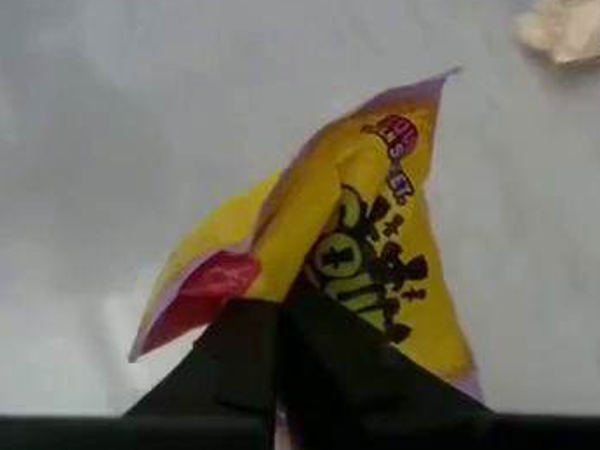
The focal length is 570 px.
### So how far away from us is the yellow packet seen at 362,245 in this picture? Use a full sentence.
The yellow packet seen at 362,245 has a depth from the camera of 11 cm.

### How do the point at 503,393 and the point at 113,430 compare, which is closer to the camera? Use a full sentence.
Of the two, the point at 503,393 and the point at 113,430, the one nearest the camera is the point at 113,430.

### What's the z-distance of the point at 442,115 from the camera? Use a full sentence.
As far as I can tell, the point at 442,115 is 18 cm from the camera.

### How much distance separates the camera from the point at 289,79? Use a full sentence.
In this image, the depth of the point at 289,79 is roughly 18 cm.

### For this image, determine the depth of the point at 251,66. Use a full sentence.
Along the camera's viewing axis, the point at 251,66 is 18 cm out.

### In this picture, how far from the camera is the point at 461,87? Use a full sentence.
From the lens, the point at 461,87 is about 18 cm away.

